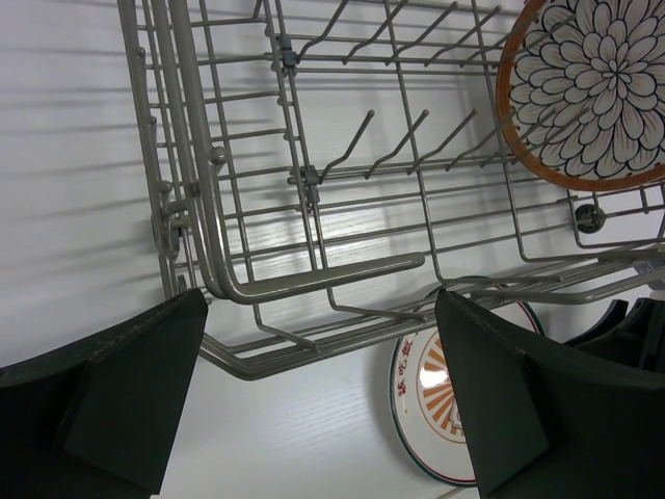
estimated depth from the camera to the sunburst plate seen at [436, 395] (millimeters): 394
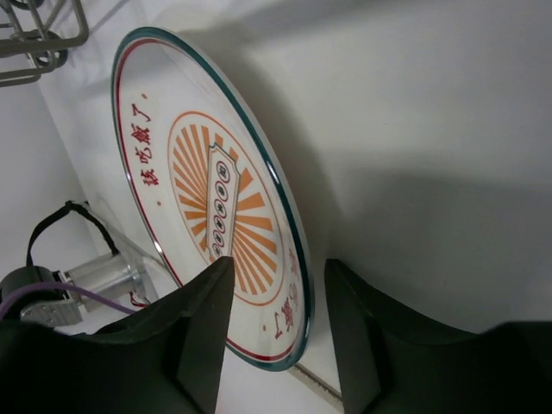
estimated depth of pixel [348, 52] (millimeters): 99
